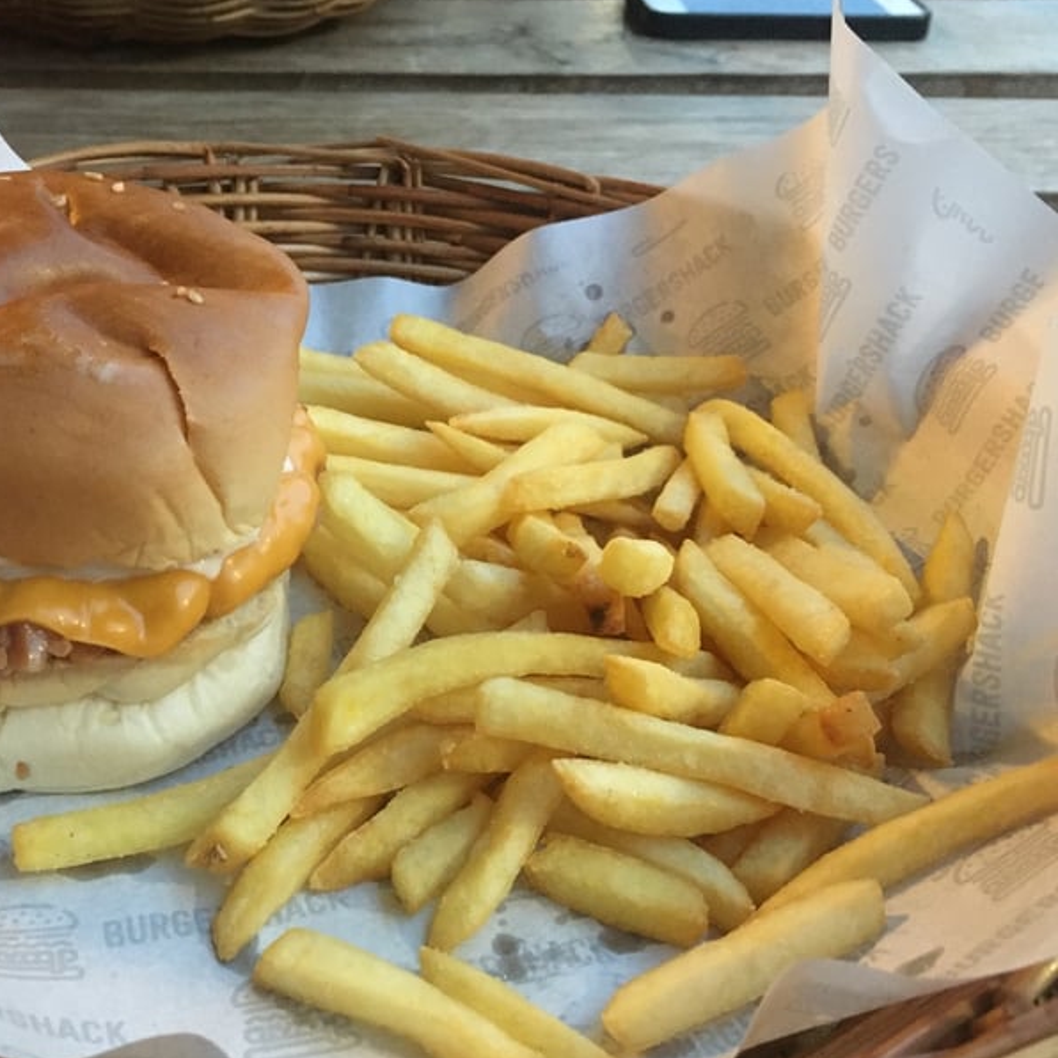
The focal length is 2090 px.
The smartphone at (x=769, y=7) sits 83.0 centimeters from the camera.
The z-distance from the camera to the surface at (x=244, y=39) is 81.4 centimeters.
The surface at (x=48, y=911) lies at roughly 44.6 centimeters from the camera.
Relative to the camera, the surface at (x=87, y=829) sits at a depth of 43.9 centimeters.
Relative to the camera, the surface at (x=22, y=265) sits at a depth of 47.0 centimeters.
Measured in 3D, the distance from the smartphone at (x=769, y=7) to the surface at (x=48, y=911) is 53.3 centimeters.
